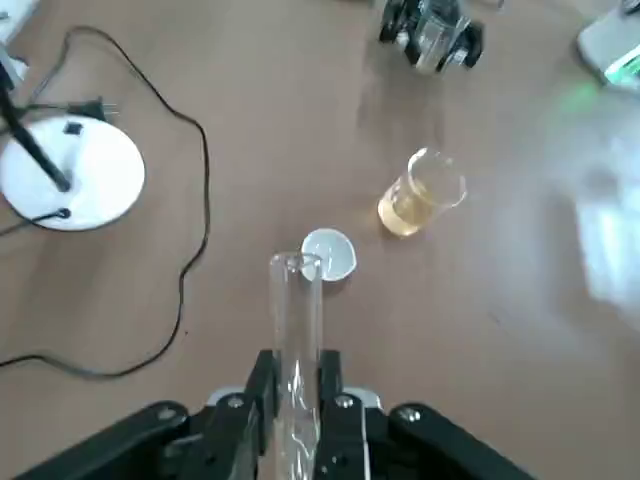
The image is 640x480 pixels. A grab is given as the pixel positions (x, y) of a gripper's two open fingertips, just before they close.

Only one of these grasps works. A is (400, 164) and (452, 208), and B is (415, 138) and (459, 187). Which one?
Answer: A

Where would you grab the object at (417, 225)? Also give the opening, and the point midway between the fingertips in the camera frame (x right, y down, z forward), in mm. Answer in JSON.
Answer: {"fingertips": [[398, 165], [447, 217]], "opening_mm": 90, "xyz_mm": [128, -69, 493]}

